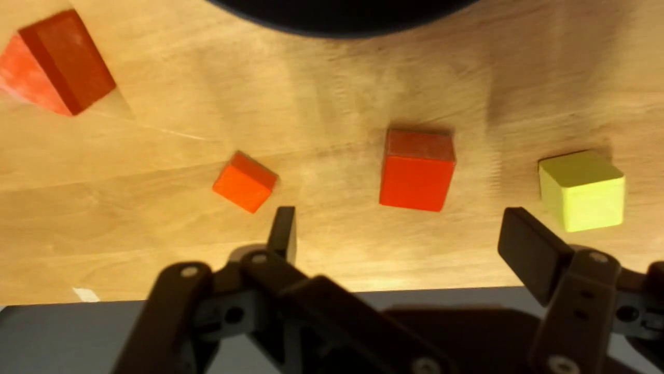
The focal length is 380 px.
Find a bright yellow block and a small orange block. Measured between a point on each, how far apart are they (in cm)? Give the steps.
Bright yellow block: at (582, 182), depth ≈ 19.7 cm
Small orange block: at (245, 182), depth ≈ 24.5 cm
Offset across the image ≈ 18.5 cm
Depth offset = 24.5 − 19.7 = 4.8 cm
Straight-line distance = √(offset across the image² + depth offset²) = √(18.5² + 4.8²) = 19.1 cm
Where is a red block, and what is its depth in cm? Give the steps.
Location: (420, 160)
Edge pixels: (414, 209), (422, 133)
Size in pixels = √((422 − 414)² + (209 − 133)²) = 76 px
Real size ≈ 4.4 cm
Depth = focal length × real size ÷ size in pixels = 380 × 4.4 ÷ 76 = 22.0 cm
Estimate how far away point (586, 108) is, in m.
0.20
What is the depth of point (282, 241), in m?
0.13
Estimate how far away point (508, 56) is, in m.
0.19
